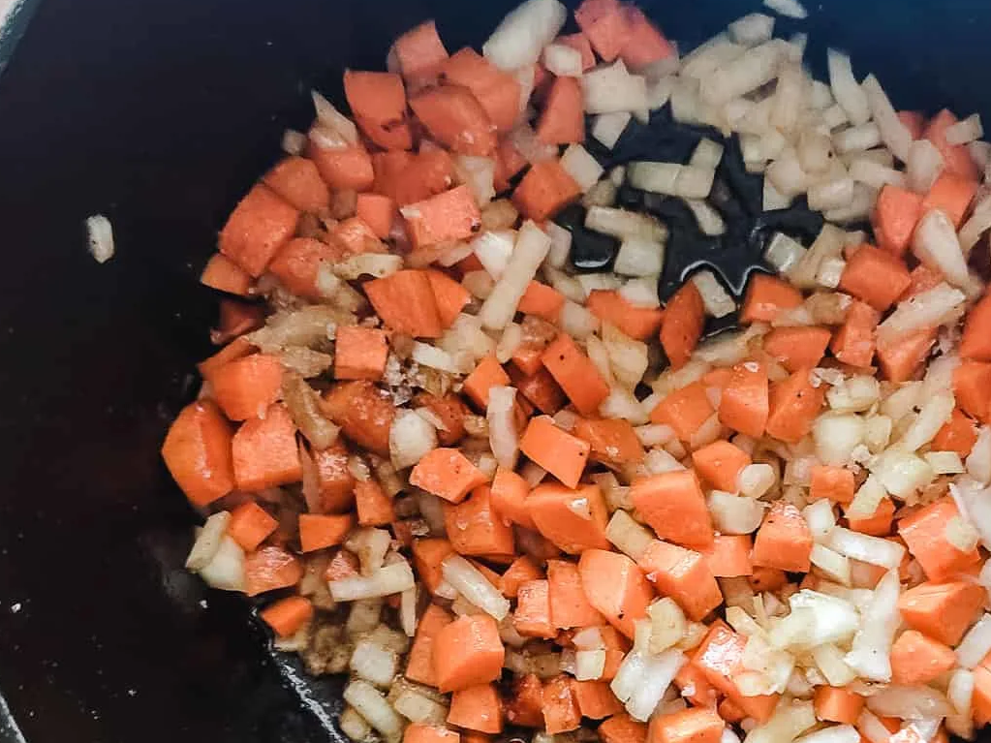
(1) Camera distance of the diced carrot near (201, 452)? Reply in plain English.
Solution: That's 317 mm.
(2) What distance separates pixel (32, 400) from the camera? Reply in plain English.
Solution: Maybe 283 mm.
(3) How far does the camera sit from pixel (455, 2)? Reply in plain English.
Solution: That's 317 mm.
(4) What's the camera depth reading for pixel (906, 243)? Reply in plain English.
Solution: Looks like 325 mm.
